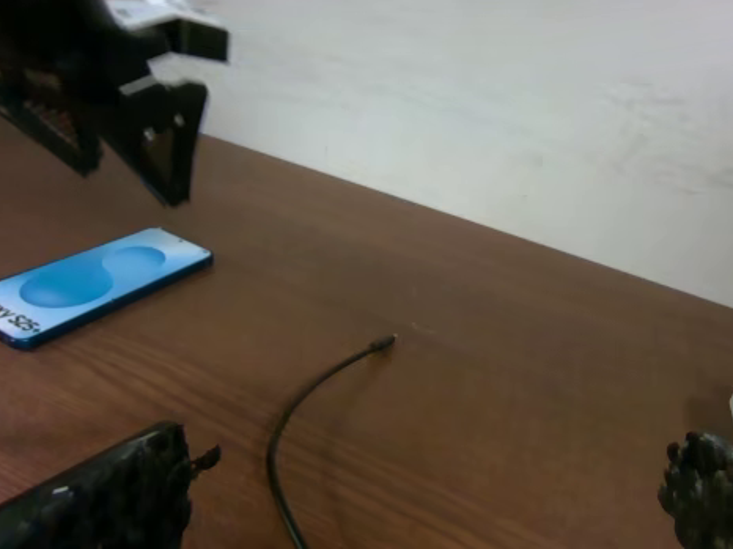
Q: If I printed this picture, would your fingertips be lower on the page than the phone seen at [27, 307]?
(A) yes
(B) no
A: A
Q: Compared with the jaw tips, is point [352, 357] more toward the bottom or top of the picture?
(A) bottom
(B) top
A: B
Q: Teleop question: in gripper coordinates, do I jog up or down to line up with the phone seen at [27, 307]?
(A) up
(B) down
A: B
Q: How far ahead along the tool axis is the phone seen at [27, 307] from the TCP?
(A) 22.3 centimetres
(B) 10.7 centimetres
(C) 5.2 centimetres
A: A
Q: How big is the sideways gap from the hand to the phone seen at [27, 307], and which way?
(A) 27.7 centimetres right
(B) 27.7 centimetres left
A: B
